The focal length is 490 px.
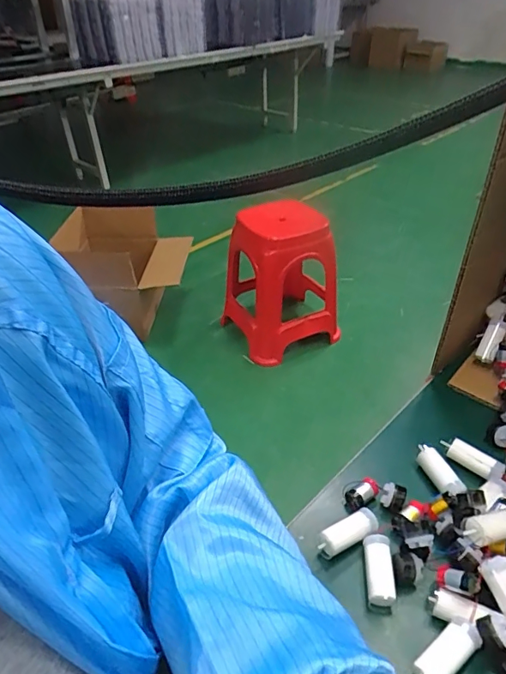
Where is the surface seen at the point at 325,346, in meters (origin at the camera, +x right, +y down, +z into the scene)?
(0.266, 0.036, 1.778)

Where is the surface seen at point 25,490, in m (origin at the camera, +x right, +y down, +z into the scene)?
(-0.100, 0.068, 0.213)

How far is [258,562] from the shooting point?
11.15 inches

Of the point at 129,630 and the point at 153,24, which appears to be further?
the point at 153,24

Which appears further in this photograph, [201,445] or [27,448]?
[201,445]

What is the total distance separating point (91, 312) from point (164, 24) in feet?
8.911

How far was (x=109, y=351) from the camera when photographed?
0.908 ft

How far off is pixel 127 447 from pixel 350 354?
4.909 feet

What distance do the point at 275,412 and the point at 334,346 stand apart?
0.350m

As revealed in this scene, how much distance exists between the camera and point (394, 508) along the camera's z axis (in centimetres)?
41.2

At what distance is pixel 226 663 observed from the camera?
221 mm

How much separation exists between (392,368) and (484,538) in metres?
1.346

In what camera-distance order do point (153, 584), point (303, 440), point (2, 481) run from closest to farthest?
1. point (2, 481)
2. point (153, 584)
3. point (303, 440)

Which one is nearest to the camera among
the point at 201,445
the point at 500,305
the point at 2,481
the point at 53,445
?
the point at 2,481

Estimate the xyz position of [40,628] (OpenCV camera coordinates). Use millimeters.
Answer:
(-92, 127, 211)

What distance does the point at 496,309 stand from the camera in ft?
1.860

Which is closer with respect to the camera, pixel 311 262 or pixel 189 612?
pixel 189 612

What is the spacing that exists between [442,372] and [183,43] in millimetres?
2547

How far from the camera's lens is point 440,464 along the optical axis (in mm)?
443

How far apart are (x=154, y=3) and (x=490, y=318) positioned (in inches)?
100.46

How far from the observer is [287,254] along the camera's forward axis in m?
1.482

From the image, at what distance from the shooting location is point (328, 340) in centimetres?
175.3

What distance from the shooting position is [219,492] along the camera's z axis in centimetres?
31.9
